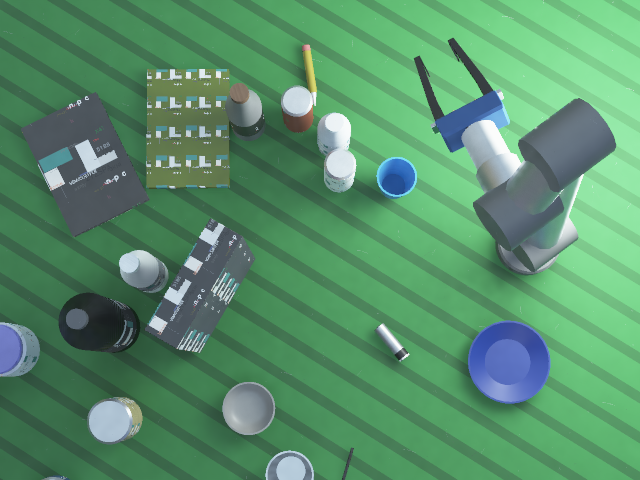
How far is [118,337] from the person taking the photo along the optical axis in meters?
1.772

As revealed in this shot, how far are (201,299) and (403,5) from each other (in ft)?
2.342

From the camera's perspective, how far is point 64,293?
195.4 centimetres

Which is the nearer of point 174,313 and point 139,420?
point 174,313

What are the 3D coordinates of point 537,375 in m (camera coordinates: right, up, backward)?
(0.372, -0.232, -1.923)

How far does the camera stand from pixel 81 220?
1.957m

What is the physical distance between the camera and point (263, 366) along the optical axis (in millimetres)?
1938

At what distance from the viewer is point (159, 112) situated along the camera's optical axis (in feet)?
6.484

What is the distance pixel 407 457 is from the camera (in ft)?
6.300

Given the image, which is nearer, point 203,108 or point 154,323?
point 154,323

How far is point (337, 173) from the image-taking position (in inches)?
72.52

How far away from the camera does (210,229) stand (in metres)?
1.639

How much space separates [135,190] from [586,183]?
79.1 centimetres

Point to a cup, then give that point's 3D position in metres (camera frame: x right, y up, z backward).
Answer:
[396, 177], at (0.134, 0.110, -1.973)

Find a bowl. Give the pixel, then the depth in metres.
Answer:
[248,408], 1.926 metres

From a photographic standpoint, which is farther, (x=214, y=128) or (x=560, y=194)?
(x=214, y=128)

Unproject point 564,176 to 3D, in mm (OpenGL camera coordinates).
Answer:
(303, 79, -1390)

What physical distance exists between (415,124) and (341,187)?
18.9cm

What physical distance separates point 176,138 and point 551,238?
26.64 inches
